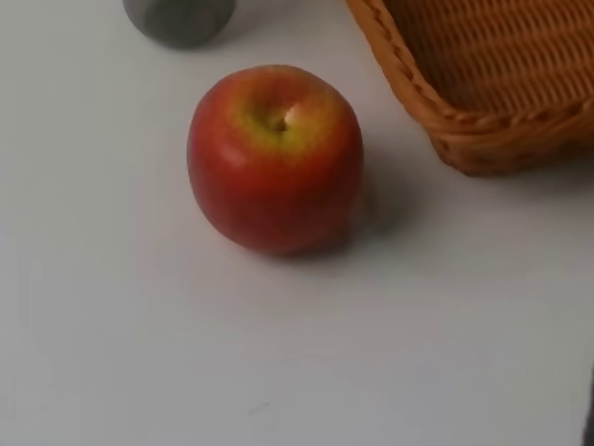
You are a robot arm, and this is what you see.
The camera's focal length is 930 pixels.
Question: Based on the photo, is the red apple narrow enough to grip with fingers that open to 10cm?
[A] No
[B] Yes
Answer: B

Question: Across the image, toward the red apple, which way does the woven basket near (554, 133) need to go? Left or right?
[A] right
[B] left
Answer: B

